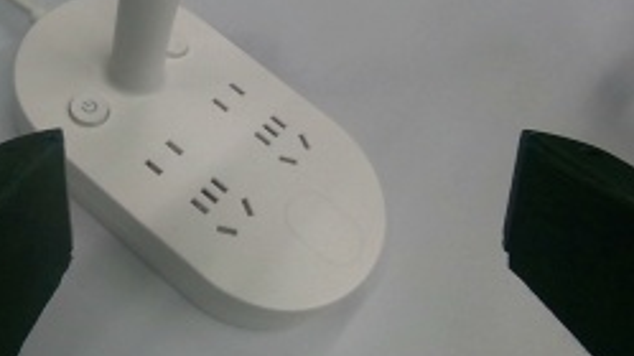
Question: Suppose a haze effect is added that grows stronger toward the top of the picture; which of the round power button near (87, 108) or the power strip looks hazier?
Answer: the round power button

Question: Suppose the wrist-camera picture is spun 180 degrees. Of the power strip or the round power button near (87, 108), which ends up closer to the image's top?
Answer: the power strip

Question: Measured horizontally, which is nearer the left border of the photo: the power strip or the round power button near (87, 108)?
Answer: the round power button

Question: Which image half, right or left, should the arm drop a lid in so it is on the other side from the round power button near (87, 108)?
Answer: right

